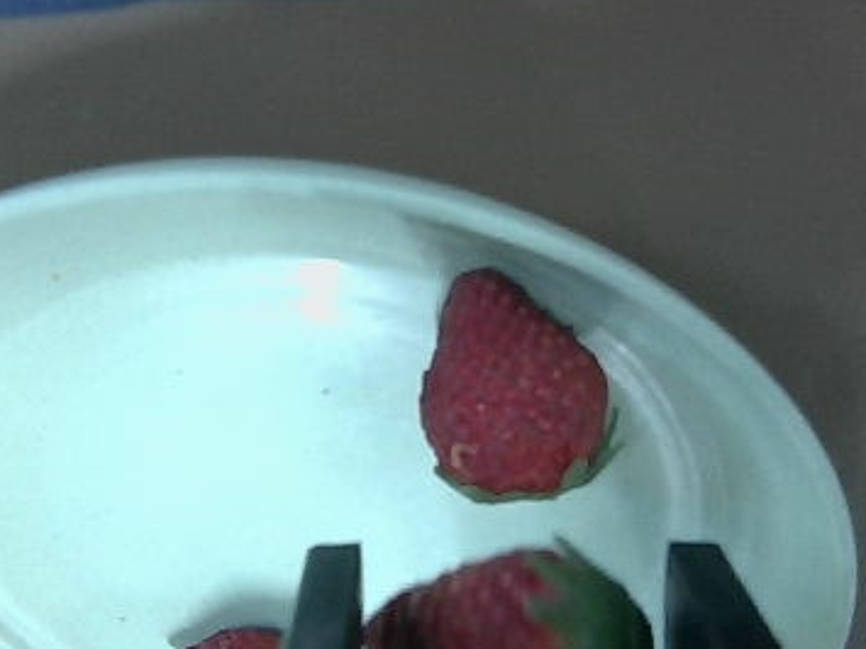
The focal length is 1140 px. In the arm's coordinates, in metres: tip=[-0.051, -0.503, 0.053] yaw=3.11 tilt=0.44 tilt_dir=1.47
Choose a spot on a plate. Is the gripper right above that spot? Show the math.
Plate: pixel (62, 433)
Spot straight below the gripper: (518, 603)
Gap right in the picture: about -0.080 m
Gap up in the picture: about -0.008 m, after correcting for the viewing angle (in raw pixels, the point is above the landing spot)
Picture right, in the arm's axes = (cos(yaw), sin(yaw)) = (cos(3.11), sin(3.11)) = (-1.000, 0.032)
Picture up, in the arm's axes = (-sin(yaw), cos(yaw)) = (-0.032, -1.000)
Move = gap right * picture right + gap up * picture up = -0.080 * (-1.000, 0.032) + (-0.008) * (-0.032, -1.000) = (0.080, 0.005) m
New position = tip + move = (-0.051, -0.503) + (0.080, 0.005) = (0.029, -0.498) m
Distance to move = sqrt(0.080^2 + 0.005^2) = 0.080 m
Lined up (within 0.02 m)? 0.080 >= 0.02, so no
